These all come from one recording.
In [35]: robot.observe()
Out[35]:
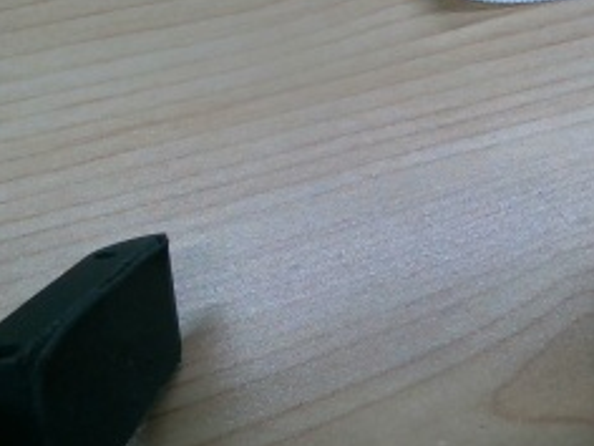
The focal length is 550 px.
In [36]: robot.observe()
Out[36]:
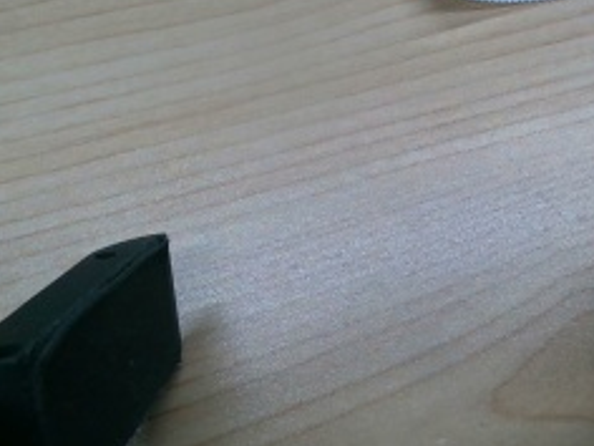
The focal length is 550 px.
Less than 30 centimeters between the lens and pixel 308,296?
Yes
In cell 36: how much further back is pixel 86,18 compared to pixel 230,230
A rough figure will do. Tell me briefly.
3 centimeters.
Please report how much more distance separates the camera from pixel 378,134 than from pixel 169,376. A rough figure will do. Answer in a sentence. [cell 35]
Depth difference is 2 centimeters.
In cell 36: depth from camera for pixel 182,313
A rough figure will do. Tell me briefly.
Around 11 centimeters.
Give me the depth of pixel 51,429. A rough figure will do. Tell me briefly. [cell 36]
6 centimeters.
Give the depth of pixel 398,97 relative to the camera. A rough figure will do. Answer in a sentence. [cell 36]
The camera is 12 centimeters from pixel 398,97.
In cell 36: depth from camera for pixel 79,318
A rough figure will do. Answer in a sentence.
It's about 7 centimeters away.
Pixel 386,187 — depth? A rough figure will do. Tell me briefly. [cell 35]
11 centimeters or so.
